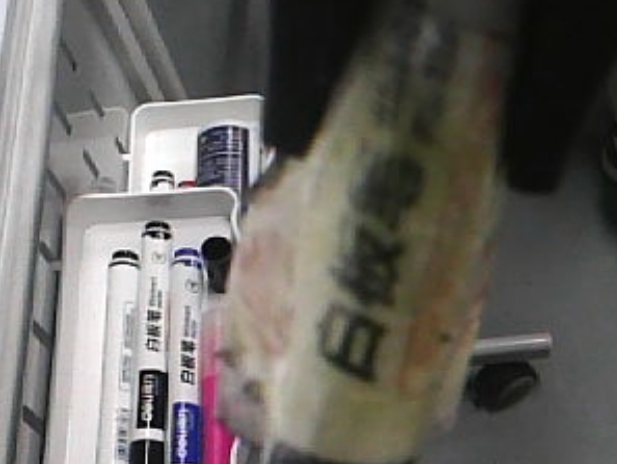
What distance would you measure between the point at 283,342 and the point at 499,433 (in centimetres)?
108.2

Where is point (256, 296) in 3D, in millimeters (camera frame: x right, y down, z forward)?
(-5, 6, 95)

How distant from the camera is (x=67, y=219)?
495mm

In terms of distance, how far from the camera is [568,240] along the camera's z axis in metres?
1.24

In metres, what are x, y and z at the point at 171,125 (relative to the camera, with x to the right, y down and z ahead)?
(-0.085, -0.065, 0.638)

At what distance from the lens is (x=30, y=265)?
317mm

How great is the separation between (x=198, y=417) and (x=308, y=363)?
36.3 centimetres

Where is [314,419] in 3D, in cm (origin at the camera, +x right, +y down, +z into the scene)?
(0.1, 1.7, 9.0)

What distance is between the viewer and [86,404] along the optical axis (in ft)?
1.47

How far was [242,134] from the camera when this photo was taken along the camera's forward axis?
589 millimetres

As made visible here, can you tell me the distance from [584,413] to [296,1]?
110.9cm

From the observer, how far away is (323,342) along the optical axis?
0.292 feet

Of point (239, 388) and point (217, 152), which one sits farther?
point (217, 152)

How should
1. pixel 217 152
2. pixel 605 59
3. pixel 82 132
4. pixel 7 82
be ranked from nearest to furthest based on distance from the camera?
pixel 605 59 < pixel 7 82 < pixel 82 132 < pixel 217 152

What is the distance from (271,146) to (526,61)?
2.3cm

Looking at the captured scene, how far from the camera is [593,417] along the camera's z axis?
112.3cm

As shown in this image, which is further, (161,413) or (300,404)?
(161,413)

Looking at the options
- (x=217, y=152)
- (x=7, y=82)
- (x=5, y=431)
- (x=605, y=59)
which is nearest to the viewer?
(x=605, y=59)

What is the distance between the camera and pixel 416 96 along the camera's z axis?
0.09 metres

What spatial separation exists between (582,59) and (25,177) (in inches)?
10.55

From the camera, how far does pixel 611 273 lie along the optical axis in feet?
3.95

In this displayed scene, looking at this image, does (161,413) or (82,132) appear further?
(82,132)

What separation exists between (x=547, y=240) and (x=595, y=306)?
10.3 centimetres
